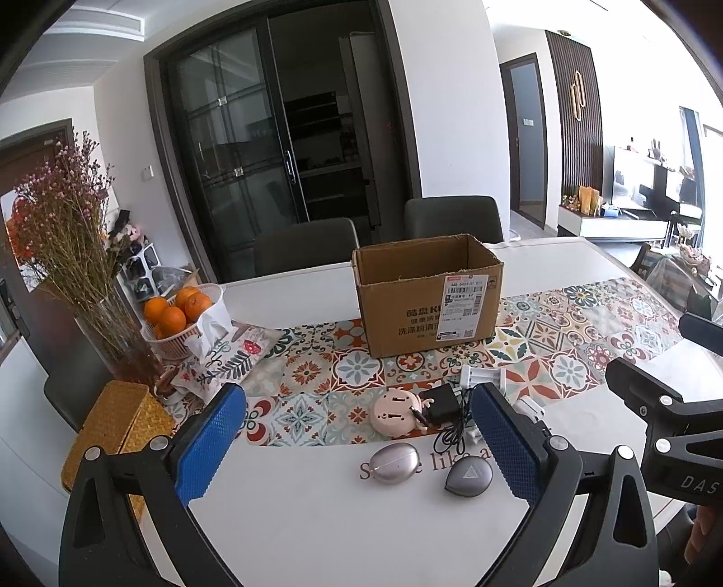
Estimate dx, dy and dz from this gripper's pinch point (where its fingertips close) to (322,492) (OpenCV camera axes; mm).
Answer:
(-47, 206, 170)

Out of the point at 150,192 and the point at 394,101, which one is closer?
the point at 394,101

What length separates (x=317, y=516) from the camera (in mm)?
272

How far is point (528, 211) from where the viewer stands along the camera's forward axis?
10.551 ft

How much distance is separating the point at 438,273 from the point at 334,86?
1.839 metres

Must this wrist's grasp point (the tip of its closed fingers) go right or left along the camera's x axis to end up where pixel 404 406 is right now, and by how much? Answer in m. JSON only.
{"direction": "right", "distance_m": 0.062}

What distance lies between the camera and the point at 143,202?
1420 millimetres

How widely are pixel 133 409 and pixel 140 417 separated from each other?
0.019 m

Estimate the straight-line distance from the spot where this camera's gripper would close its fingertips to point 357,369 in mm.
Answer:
355

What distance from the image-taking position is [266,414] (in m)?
0.420

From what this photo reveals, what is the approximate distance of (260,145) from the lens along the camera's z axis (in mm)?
1414

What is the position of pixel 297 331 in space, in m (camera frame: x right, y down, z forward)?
(-0.133, 0.053, 0.595)

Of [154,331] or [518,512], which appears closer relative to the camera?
[518,512]

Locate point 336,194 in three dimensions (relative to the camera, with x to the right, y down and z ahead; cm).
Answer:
(-21.7, -110.3, 255.9)

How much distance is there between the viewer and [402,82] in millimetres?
1130

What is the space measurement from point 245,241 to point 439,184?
132.2cm

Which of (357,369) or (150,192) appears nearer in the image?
(357,369)

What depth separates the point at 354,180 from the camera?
246.7 cm

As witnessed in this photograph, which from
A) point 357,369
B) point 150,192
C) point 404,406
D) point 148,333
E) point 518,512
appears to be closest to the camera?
point 518,512

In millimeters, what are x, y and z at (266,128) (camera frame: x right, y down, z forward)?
(-551, -1072, 1356)

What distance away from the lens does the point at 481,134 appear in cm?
128.9

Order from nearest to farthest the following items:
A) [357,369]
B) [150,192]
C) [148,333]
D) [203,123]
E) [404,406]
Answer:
[404,406], [357,369], [148,333], [203,123], [150,192]

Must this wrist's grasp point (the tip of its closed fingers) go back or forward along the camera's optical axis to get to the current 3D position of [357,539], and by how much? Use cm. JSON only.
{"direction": "forward", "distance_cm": 11.2}

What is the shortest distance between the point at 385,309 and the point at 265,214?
60.06 inches

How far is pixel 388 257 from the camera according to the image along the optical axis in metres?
0.537

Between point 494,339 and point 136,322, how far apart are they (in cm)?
229.9

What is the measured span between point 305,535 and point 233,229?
185.3 centimetres
